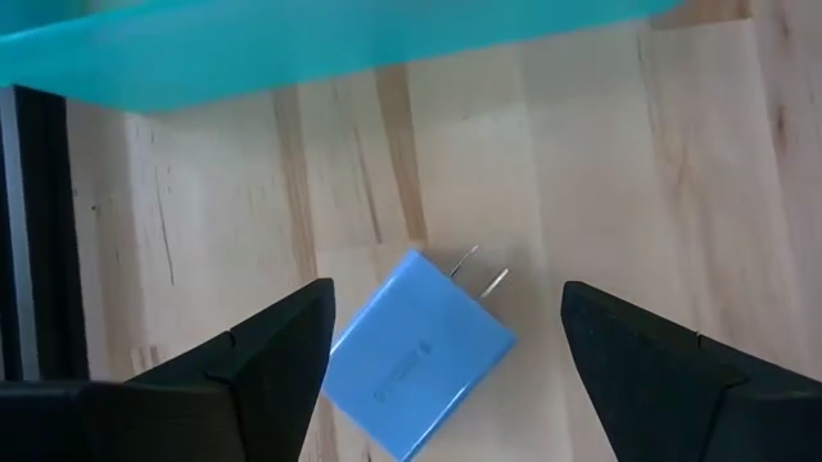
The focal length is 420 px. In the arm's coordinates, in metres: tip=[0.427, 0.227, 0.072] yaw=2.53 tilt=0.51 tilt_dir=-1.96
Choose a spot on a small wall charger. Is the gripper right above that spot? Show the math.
Small wall charger: at (420, 345)
Spot straight below the gripper: (454, 305)
Gap right in the image ≈ -0.011 m
Gap up in the image ≈ -0.012 m
Image right, in the arm's axes = (cos(yaw), sin(yaw)) = (cos(2.53), sin(2.53)) = (-0.819, 0.574)
Image up, in the arm's axes = (-sin(yaw), cos(yaw)) = (-0.574, -0.819)
Move = gap right · image right + gap up · image up = -0.011 · (-0.819, 0.574) + (-0.012) · (-0.574, -0.819) = (0.016, 0.004) m
New position = tip + move = (0.427, 0.227) + (0.016, 0.004) = (0.443, 0.231) m
Distance to move = √(0.016² + 0.004²) = 0.016 m
Lined up (within 0.02 m)? 0.016 < 0.02, so yes
